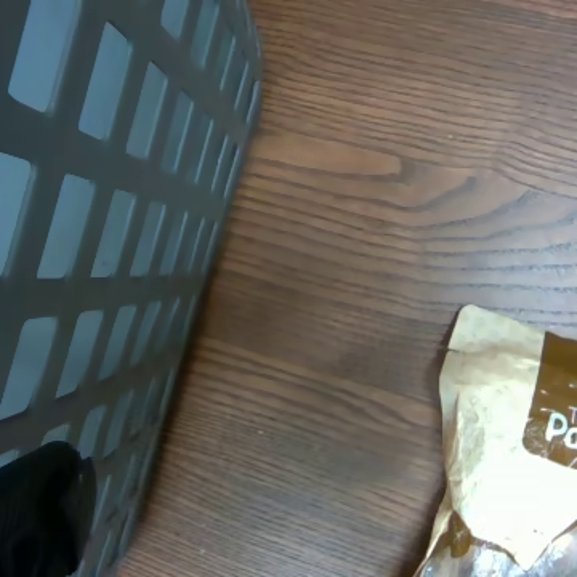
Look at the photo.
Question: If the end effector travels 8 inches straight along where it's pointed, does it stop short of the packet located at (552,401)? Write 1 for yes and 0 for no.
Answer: 0

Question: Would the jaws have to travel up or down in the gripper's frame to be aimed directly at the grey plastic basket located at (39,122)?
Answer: up

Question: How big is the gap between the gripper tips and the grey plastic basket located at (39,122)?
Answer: 4.1 inches

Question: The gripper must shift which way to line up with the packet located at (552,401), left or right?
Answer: right

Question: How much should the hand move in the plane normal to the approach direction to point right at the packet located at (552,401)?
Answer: right by 4.0 inches, down by 3.1 inches

